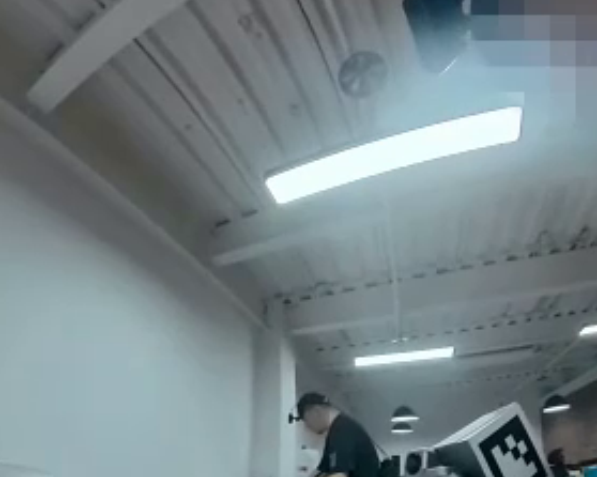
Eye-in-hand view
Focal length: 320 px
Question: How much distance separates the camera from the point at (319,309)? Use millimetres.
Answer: 3451

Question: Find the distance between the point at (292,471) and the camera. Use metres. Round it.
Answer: 2.62

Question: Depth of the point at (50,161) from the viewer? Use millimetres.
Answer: 1346

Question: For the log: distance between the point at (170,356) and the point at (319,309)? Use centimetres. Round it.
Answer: 196

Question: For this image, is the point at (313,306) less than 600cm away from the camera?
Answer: Yep

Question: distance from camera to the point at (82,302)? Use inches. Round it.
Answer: 50

